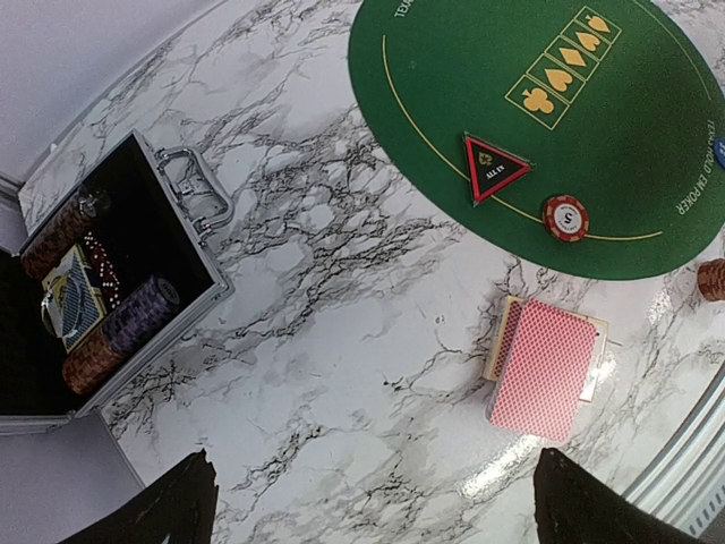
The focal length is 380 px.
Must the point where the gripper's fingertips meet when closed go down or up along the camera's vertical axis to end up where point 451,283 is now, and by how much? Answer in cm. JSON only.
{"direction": "up", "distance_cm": 5.0}

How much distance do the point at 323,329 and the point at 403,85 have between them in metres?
0.24

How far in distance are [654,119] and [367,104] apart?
311 mm

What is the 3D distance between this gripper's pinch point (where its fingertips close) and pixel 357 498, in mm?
218

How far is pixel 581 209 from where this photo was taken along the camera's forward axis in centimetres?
28.8

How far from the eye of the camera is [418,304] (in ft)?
0.97

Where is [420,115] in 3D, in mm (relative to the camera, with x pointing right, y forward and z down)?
(47, 326, -150)

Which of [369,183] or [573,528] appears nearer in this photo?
[573,528]

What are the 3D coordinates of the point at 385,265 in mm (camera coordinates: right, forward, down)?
(13, 305, -11)

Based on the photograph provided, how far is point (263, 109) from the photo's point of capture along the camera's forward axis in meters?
0.34

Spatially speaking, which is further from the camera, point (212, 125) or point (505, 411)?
point (212, 125)

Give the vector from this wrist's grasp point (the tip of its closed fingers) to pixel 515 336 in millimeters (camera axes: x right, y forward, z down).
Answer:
(102, 160, -14)

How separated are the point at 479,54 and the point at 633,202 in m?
0.21

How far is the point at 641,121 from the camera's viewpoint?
1.017 ft

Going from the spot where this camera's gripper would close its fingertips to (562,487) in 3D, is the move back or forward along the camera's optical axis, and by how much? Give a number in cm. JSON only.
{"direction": "back", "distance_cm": 1.8}

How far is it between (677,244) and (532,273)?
0.545 ft

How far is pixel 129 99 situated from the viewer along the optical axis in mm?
365

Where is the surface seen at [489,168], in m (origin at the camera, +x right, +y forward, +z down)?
(0.103, 0.307, -0.095)

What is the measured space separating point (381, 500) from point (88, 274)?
0.34 meters

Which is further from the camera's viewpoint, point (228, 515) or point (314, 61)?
point (314, 61)

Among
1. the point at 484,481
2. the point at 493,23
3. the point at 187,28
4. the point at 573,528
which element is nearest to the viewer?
the point at 573,528

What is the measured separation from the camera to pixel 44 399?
247 millimetres

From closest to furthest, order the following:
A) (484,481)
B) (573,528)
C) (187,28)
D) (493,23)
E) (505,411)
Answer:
(573,528) → (505,411) → (484,481) → (493,23) → (187,28)

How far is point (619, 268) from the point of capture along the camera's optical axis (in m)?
0.29

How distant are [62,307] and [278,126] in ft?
0.91

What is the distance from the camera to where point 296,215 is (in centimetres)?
31.8

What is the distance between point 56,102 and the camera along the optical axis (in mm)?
340
